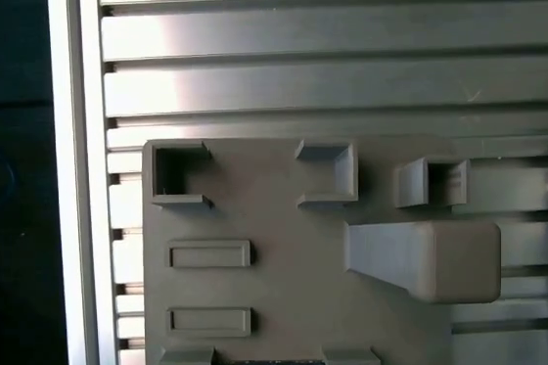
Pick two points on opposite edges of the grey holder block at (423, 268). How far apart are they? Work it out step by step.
Real span ≈ 2.7 cm
Endpoints: (423, 222), (423, 299)
Apparent span = 299 - 222 = 77 px
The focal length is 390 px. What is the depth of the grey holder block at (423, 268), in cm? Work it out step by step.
Distance from the camera = focal length · real span / apparent span = 390 · 2.7 / 77 = 13.7 cm
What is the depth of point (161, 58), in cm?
27.3
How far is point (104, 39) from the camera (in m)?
0.274
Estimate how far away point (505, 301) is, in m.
0.282
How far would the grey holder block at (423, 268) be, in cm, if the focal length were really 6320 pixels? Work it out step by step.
Distance from the camera = focal length · real span / apparent span = 6320 · 2.7 / 77 = 221.6 cm
